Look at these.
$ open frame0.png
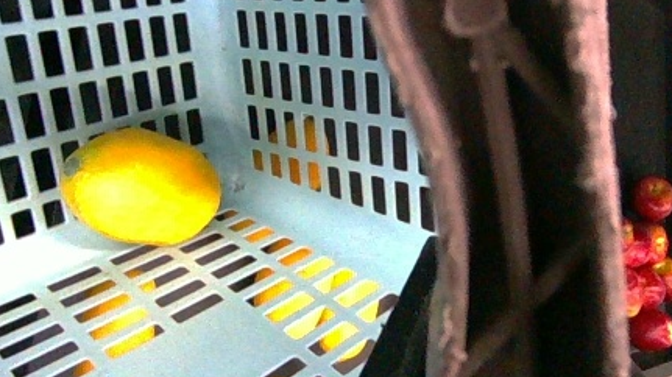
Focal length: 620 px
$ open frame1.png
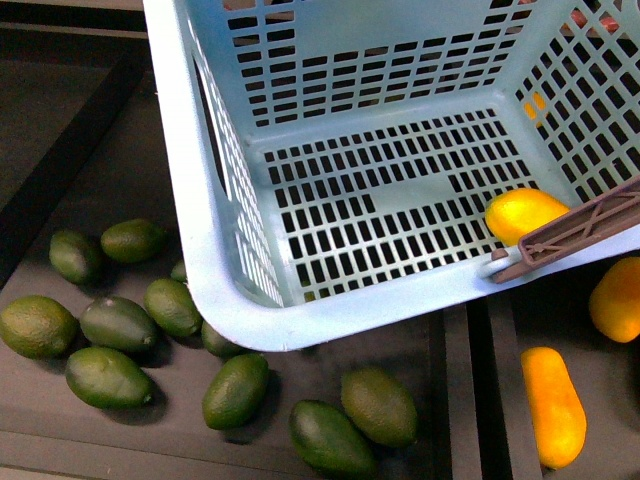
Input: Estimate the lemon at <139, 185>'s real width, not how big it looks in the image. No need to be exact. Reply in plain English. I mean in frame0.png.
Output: In reality, the lemon at <139, 185> is 72 mm wide.
